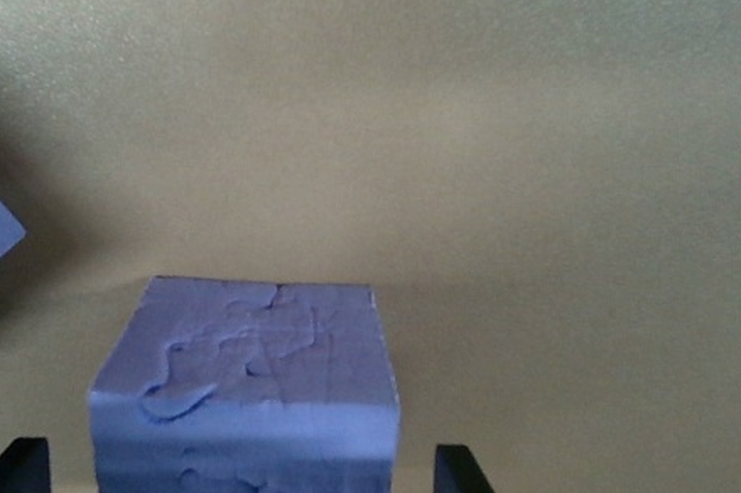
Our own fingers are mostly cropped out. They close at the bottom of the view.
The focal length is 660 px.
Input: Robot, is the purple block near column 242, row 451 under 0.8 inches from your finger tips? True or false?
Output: false
